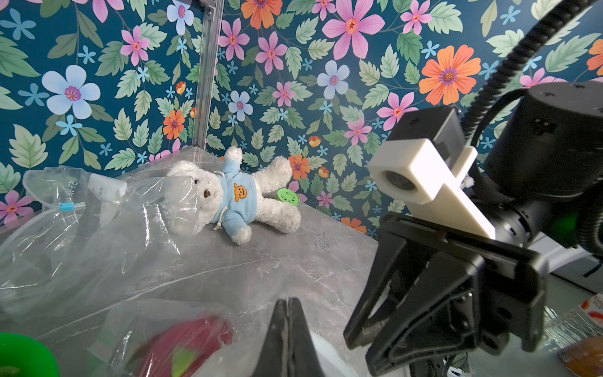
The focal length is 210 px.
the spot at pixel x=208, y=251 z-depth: 436 mm
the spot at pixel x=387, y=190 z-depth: 133 mm
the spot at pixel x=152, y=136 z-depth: 573 mm
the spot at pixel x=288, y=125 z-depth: 668 mm
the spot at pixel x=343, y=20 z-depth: 521 mm
